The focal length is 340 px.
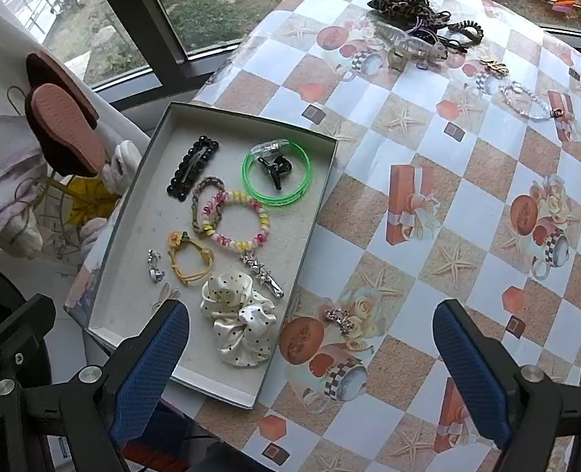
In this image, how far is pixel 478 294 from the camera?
33.0cm

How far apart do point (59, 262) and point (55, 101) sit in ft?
2.01

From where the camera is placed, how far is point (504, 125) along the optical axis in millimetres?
367

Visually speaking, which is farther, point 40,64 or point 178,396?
point 40,64

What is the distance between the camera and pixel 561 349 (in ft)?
0.98

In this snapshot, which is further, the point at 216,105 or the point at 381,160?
the point at 216,105

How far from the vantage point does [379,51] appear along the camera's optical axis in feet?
1.33

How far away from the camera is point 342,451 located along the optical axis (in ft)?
1.02

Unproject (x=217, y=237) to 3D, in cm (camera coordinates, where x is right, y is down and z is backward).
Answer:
(-7.7, 0.2, -35.3)

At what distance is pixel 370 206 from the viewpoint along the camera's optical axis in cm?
36.3

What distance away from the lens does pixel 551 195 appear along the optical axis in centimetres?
34.0

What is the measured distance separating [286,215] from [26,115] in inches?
19.05

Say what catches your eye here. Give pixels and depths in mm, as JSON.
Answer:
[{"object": "tablecloth", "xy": [427, 190], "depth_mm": 360}, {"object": "tray", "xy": [318, 190], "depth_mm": 369}, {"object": "small sparkly clip", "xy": [339, 317], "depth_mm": 341}]

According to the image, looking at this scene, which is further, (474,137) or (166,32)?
(166,32)

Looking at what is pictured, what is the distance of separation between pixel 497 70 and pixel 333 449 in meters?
0.54

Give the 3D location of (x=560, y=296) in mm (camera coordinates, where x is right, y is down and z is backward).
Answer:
(330, 83, -314)

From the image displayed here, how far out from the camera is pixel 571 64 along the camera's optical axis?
37.6 centimetres

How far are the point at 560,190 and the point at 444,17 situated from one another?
1.031 ft
